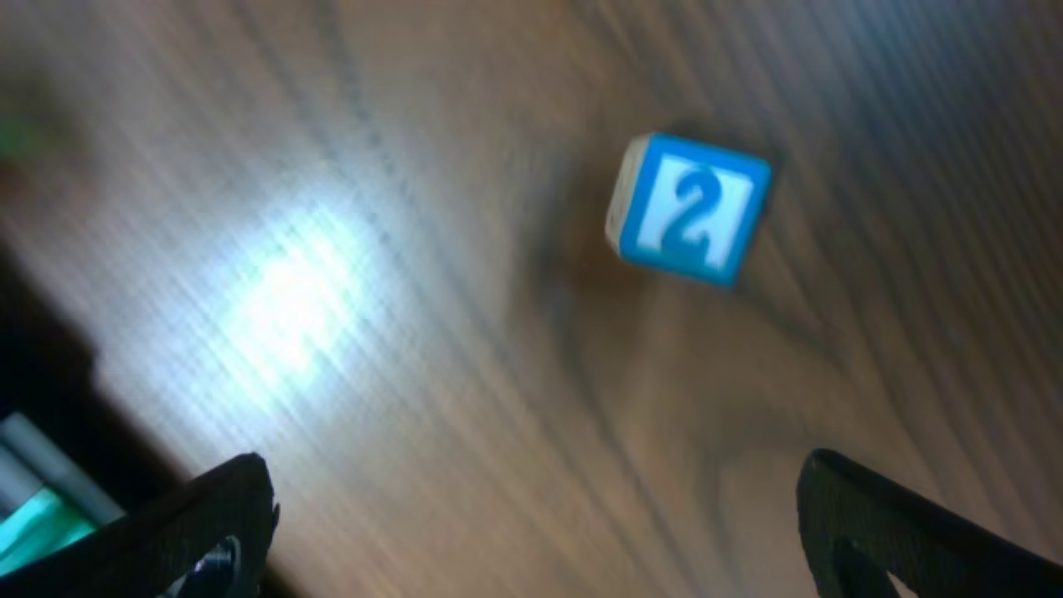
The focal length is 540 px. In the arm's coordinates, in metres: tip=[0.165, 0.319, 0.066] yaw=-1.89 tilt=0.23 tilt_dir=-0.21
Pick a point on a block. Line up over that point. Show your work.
Block: pixel (691, 185)
Going straight down, the gripper lands at: (533, 357)
Error right in the image ≈ 0.037 m
Error up in the image ≈ 0.053 m
Image right, in the arm's axes = (cos(yaw), sin(yaw)) = (cos(-1.89), sin(-1.89)) = (-0.314, -0.949)
Image up, in the arm's axes = (-sin(yaw), cos(yaw)) = (0.949, -0.314)
Move = error right * image right + error up * image up = 0.037 * (-0.314, -0.949) + 0.053 * (0.949, -0.314) = (0.039, -0.052) m
Target = tip + move = (0.165, 0.319) + (0.039, -0.052) = (0.204, 0.267) m
Distance to move = sqrt(0.039^2 + (-0.052)^2) = 0.065 m
Already lined up (within 0.02 m)? 0.065 >= 0.02, so no
